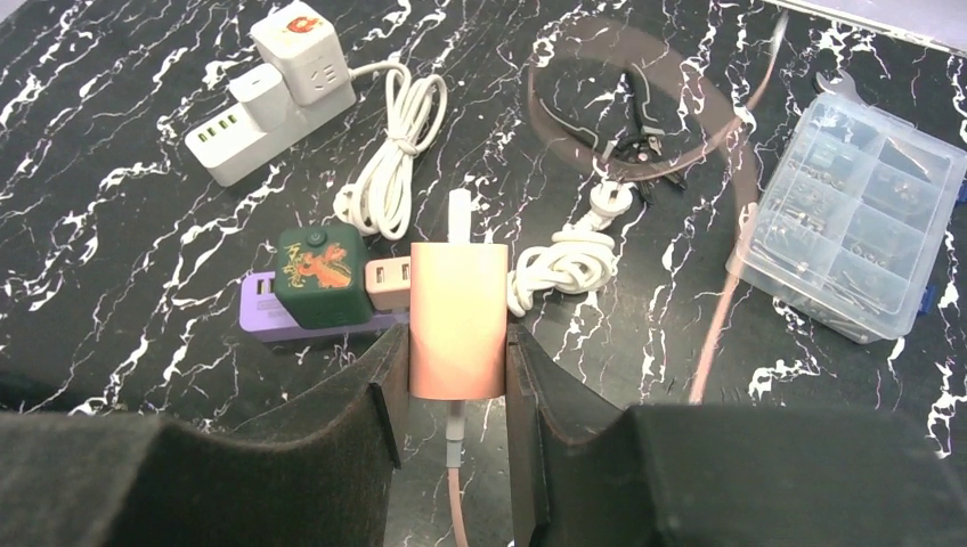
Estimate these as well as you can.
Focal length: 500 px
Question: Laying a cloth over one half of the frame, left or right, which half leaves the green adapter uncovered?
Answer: Right.

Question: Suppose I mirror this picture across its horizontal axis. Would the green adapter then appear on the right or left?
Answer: Left.

